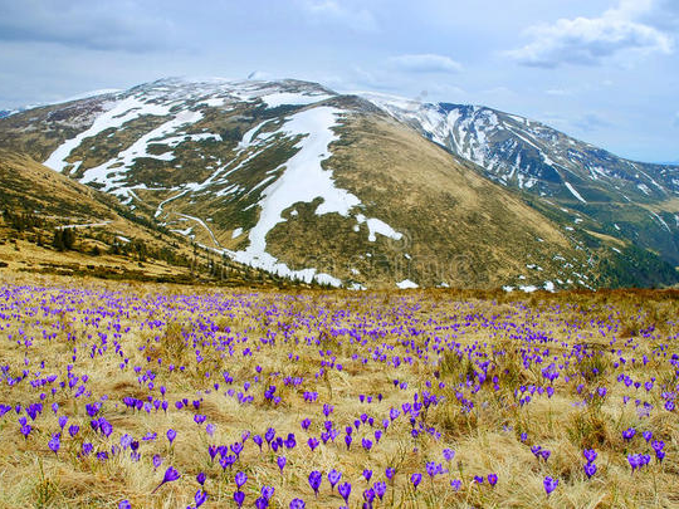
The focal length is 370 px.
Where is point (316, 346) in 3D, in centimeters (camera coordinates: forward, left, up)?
(858, 54, -214)

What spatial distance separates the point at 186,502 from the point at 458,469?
7.35ft

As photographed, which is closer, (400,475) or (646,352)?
(400,475)

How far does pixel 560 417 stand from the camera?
4.29 metres

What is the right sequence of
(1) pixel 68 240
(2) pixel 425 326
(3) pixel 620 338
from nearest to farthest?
1. (3) pixel 620 338
2. (2) pixel 425 326
3. (1) pixel 68 240

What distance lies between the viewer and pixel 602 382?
5.62 meters

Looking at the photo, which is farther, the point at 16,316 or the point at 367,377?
the point at 16,316

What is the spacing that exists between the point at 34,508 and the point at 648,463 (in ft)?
14.9

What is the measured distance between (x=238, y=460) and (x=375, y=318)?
32.0 feet

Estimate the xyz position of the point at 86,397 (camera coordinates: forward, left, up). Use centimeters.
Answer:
(463, 318, -180)

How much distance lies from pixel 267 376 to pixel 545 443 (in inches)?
148

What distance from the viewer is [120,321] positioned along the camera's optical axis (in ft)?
34.1

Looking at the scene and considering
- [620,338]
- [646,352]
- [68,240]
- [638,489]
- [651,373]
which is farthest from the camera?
[68,240]

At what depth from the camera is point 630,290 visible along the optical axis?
1869 centimetres

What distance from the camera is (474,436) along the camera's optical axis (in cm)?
387

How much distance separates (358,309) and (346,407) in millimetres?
9978

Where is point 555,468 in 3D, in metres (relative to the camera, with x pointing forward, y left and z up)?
(3.23, -1.88, -1.86)

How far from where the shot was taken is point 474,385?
211 inches

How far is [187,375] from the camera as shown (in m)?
5.90

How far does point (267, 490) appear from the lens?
234cm

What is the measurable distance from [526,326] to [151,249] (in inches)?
3087

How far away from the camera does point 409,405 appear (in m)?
4.37

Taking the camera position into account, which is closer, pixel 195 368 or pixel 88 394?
pixel 88 394
